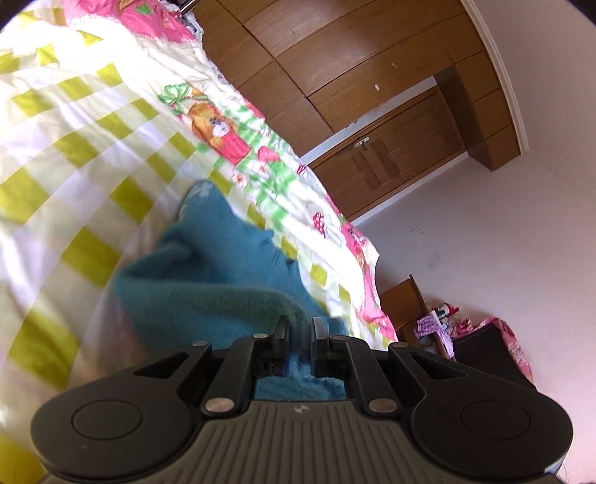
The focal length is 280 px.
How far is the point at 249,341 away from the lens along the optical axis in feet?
0.32

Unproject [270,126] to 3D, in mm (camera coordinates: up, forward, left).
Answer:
(1071, 2059, 245)

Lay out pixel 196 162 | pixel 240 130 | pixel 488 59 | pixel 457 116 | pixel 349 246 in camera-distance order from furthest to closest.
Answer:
pixel 457 116 → pixel 488 59 → pixel 349 246 → pixel 240 130 → pixel 196 162

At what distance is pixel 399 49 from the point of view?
1.64 metres

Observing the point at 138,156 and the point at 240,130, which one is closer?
the point at 138,156

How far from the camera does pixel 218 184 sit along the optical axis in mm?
503

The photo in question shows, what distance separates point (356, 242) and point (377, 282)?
4.555ft

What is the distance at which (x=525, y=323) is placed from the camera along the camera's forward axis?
1384 mm

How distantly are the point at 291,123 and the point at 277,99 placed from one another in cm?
23.1

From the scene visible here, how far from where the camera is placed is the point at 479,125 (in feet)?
6.74

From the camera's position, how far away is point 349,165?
2.83m

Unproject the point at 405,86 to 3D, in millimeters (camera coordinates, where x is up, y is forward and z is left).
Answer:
(1422, 1855, -861)

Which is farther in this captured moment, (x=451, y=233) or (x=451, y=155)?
(x=451, y=155)

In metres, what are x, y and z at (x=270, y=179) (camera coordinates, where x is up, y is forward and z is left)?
(0.201, 0.684, 0.075)

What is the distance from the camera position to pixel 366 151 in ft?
8.99

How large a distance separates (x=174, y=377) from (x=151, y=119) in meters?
0.49

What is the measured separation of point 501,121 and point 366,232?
2.01 meters

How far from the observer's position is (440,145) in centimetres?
269.4

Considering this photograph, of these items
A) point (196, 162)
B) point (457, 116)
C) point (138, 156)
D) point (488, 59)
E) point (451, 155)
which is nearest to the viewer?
point (138, 156)

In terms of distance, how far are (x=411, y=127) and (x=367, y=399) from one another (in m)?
3.11

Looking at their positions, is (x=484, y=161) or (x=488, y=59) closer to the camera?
(x=488, y=59)

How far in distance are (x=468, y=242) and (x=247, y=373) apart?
8.296 feet

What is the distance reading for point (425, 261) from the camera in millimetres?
2321
